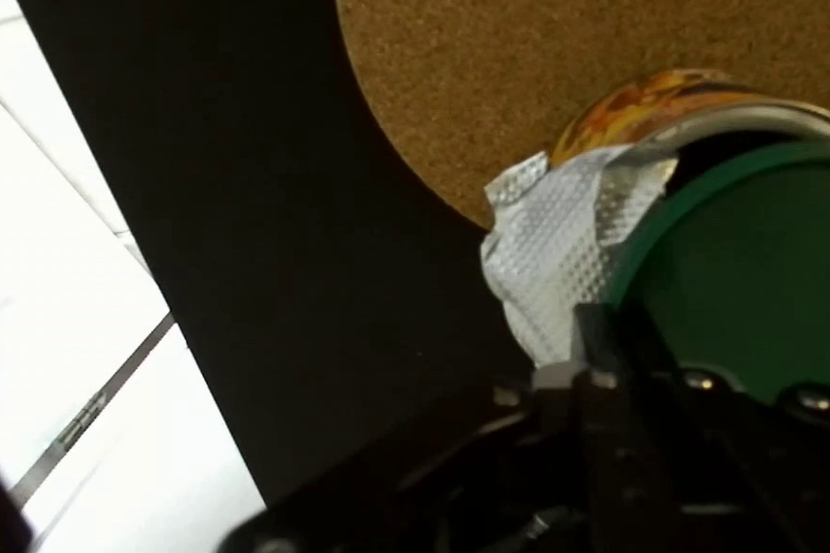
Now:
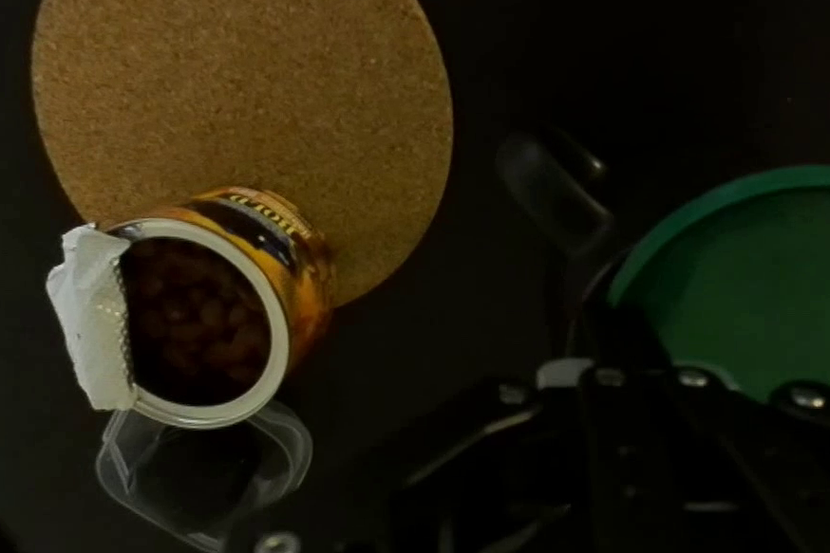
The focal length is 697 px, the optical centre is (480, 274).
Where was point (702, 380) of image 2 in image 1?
on the gripper
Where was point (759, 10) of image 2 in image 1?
out of view
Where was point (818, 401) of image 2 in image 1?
on the gripper
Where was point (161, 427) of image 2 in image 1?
hidden
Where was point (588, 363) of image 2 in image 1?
on the gripper
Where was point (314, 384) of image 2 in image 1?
hidden
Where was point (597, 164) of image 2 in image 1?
out of view
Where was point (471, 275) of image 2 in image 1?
out of view
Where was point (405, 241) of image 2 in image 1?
out of view
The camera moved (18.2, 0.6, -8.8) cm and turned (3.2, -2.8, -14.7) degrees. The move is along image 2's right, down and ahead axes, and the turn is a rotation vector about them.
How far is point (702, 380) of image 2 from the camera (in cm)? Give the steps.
In image 1: it moves with the camera, so can't triangulate
Depth by eye ≈ 12.8 cm
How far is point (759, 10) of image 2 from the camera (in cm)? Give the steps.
In image 1: out of view, so can't triangulate
Depth by eye ≈ 26.3 cm
